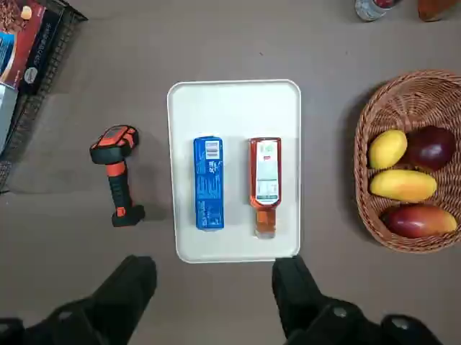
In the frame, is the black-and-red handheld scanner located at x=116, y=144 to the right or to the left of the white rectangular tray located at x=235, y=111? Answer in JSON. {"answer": "left"}
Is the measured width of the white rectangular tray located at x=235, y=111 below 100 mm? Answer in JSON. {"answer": false}
